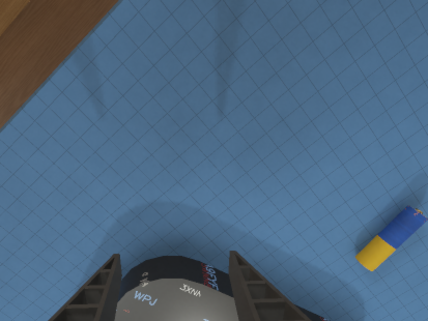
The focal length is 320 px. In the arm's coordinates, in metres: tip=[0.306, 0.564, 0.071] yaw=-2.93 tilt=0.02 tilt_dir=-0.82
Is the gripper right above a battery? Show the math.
Battery: at (391, 237)
Going straight down, the gripper lands at: (174, 224)
Gap right in the picture ≈ 0.145 m
Gap up in the picture ≈ -0.007 m
Picture right, in the arm's axes = (cos(yaw), sin(yaw)) = (cos(-2.93), sin(-2.93)) = (-0.978, -0.210)
Picture up, in the arm's axes = (-sin(yaw), cos(yaw)) = (0.210, -0.978)
Move = gap right × picture right + gap up × picture up = 0.145 × (-0.978, -0.210) + (-0.007) × (0.210, -0.978) = (-0.143, -0.024) m
New position = tip + move = (0.306, 0.564) + (-0.143, -0.024) = (0.163, 0.540) m
Length of the move = √((-0.143)² + (-0.024)²) = 0.145 m
Lined up (within 0.02 m)? 0.145 ≥ 0.02, so no
